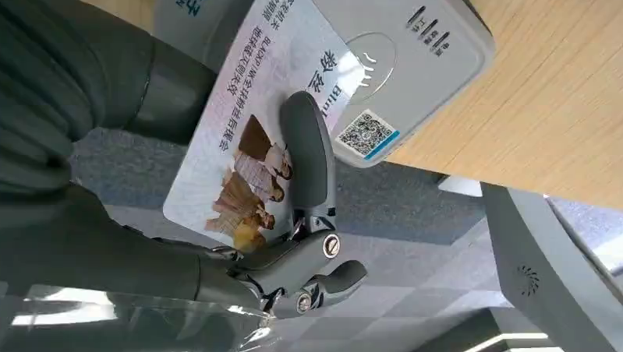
* **farther one between the point at (572,192) and the point at (568,143):** the point at (572,192)
* **pale grey card reader (x, y):** (398,56)
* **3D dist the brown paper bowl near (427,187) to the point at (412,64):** not in the image
* **closer one (the point at (469,71), the point at (543,66)):** the point at (469,71)
